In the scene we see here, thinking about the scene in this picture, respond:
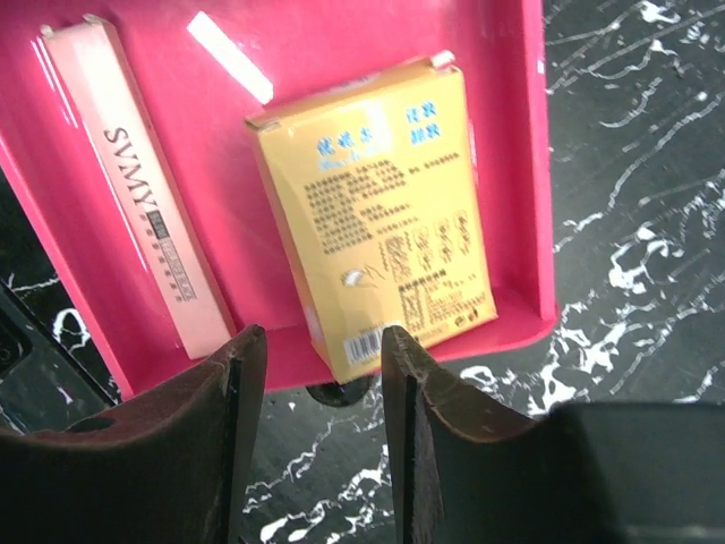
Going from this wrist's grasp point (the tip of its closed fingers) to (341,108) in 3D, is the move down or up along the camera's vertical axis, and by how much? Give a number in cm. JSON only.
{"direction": "up", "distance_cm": 6.5}

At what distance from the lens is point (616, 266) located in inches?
12.11

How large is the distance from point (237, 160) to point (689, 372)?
30.9 centimetres

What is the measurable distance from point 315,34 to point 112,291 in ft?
0.395

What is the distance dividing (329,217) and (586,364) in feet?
0.792

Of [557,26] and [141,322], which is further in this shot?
[557,26]

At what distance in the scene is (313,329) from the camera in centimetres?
17.8

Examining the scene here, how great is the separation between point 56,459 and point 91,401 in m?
0.345

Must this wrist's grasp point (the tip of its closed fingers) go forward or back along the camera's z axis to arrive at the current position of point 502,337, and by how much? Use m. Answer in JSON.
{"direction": "forward", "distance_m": 0.036}

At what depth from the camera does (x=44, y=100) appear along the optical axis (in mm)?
159

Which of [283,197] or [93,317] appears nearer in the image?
[283,197]

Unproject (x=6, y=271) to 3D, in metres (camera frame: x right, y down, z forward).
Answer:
(-0.238, 0.000, 0.317)

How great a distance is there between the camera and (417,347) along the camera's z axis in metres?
0.121

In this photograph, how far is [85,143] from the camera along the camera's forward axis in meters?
0.168

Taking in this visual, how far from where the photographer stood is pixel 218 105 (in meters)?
0.174

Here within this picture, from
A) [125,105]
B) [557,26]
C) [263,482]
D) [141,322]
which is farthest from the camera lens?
[263,482]

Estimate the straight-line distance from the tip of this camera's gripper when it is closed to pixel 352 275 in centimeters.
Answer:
2.3

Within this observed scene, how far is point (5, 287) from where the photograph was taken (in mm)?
322

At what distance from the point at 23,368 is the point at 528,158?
0.355 metres

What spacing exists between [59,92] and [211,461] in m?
0.141

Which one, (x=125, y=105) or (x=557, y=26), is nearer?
(x=125, y=105)

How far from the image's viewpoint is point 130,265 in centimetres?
18.9

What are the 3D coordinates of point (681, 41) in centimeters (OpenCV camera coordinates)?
(18.1, -13.1, 28.4)

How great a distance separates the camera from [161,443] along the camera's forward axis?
0.064 meters

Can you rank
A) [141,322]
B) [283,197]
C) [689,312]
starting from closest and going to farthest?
[283,197] → [141,322] → [689,312]

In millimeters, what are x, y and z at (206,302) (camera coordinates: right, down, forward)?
(-62, 12, 194)

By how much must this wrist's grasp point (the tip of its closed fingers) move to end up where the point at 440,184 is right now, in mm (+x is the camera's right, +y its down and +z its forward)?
(37, -47, 8)
